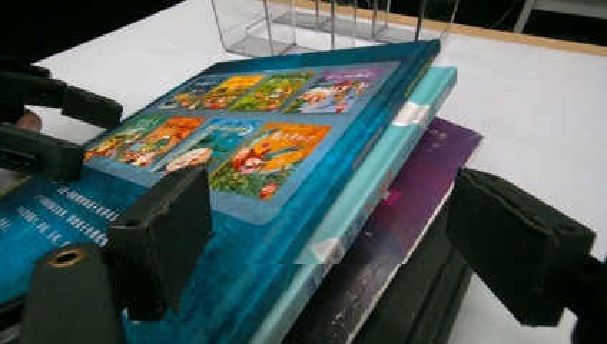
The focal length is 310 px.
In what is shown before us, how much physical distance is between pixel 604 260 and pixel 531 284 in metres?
0.167

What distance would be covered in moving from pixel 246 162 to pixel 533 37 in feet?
1.414

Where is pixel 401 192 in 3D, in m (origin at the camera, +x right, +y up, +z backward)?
(0.051, -0.011, -0.161)

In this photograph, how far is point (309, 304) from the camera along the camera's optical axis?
0.412ft

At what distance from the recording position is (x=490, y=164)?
0.233m

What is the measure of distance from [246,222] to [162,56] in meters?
0.361

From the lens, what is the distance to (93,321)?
0.045 meters

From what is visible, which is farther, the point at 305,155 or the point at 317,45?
the point at 317,45

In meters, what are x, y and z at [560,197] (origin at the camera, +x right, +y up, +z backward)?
(0.173, -0.017, -0.207)

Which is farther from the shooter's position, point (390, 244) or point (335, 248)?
point (390, 244)

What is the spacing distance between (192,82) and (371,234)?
210 millimetres

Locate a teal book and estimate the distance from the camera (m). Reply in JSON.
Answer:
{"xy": [400, 135], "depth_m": 0.140}

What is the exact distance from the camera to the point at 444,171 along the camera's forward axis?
0.555ft

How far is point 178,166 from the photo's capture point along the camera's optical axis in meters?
0.163

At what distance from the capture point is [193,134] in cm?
19.0

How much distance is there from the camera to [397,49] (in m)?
0.202

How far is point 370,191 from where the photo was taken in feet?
0.390

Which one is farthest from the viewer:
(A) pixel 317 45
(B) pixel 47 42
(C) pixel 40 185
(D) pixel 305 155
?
(B) pixel 47 42
